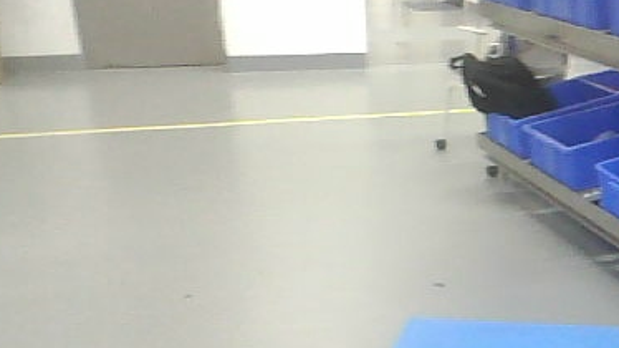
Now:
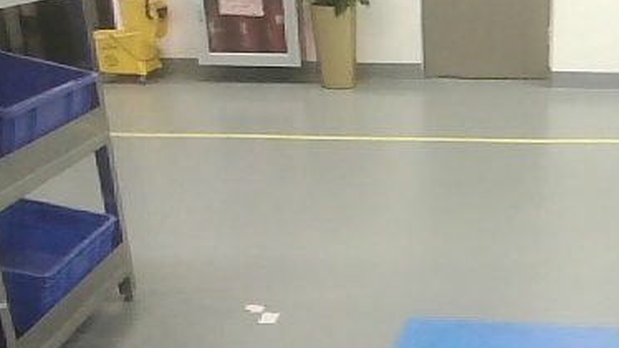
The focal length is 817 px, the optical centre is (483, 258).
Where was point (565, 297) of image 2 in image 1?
[257, 268]
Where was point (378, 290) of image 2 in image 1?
[57, 289]
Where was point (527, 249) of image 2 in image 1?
[215, 229]
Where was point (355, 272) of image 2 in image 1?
[28, 275]
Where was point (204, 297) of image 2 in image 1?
out of view
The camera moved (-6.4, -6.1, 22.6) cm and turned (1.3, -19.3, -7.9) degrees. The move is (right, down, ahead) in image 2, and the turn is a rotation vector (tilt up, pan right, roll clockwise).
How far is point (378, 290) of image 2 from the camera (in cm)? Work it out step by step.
Same point in image 1: (57, 289)
Lens distortion: small
Without the rotation = (57, 289) rotated by (-1.3, 19.3, 7.9) degrees = (362, 269)
Parallax in y = 269 − 290 = -21 px
Pixels from centre = 269 − 258 = 11 px
Depth = (focal length × move down − pixels from centre × move ahead) ÷ parallax = (817 × (-6.1) − 11 × 22.6) ÷ (-21) = (-4983.7 − 248.6) ÷ (-21) = -5232.3 ÷ (-21) = 249.2 cm
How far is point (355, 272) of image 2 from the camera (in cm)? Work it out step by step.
Same point in image 1: (28, 275)
Lens distortion: small
Without the rotation = (28, 275) rotated by (-1.3, 19.3, 7.9) degrees = (341, 253)
Parallax in y = 253 − 272 = -19 px
Pixels from centre = 253 − 258 = -5 px
Depth = (focal length × move down − pixels from centre × move ahead) ÷ parallax = (817 × (-6.1) − (-5) × 22.6) ÷ (-19) = (-4983.7 − (-113)) ÷ (-19) = -4870.7 ÷ (-19) = 256.4 cm
